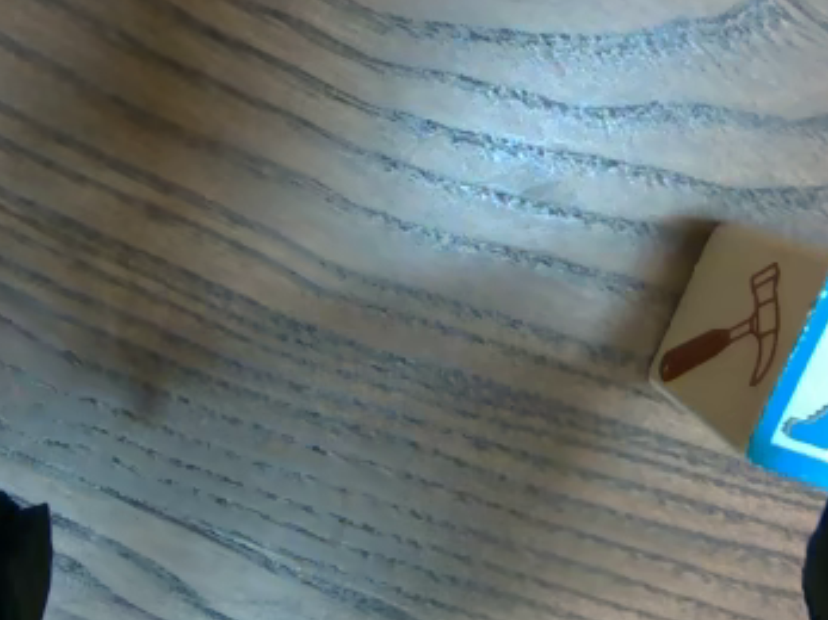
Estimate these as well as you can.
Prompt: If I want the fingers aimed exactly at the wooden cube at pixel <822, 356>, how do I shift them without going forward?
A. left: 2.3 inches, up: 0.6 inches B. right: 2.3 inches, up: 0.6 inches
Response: B

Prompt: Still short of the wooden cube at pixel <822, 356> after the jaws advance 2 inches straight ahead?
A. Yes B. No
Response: B

